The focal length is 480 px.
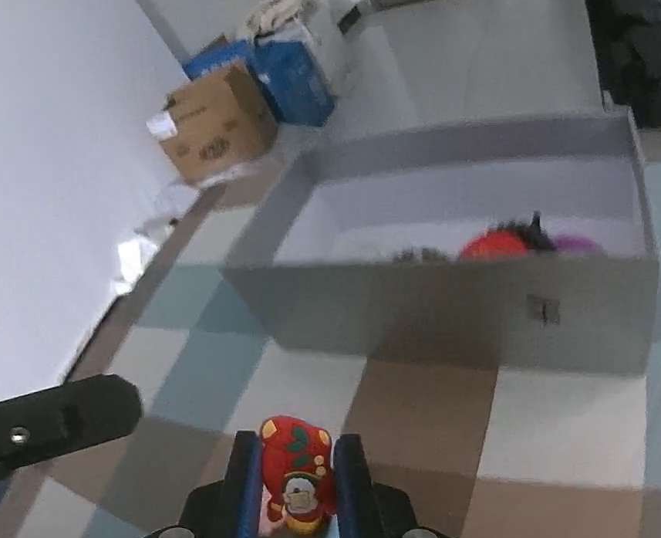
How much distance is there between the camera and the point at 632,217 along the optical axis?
0.659ft

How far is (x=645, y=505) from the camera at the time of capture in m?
0.120

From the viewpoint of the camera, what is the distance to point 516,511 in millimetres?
141

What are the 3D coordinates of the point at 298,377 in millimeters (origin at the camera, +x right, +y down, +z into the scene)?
(-15, 53, 229)

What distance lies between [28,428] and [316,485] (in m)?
0.078

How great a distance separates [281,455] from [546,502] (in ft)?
0.319

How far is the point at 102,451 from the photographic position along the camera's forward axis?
0.803ft

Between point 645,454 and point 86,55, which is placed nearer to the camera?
point 645,454

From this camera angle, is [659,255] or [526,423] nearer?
[659,255]

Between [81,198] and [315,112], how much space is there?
0.740 m

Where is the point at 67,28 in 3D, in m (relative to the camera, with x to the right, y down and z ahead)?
(-0.651, -0.639, 0.972)

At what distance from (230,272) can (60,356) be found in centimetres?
99.1

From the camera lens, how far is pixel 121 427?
0.123 meters

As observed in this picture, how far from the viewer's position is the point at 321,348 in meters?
0.231

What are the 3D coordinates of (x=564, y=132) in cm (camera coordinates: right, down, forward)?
(10.8, -6.5, 19.6)

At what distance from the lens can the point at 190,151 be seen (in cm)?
117.3

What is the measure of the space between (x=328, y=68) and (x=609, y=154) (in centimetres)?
145.0

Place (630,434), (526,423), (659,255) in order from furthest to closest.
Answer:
1. (526,423)
2. (630,434)
3. (659,255)

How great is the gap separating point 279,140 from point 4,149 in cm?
69.5

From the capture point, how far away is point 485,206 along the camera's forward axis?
0.246 meters

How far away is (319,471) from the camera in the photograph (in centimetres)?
11.6

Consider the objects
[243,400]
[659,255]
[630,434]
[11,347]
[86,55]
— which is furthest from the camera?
[86,55]

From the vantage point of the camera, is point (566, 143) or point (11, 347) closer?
point (566, 143)
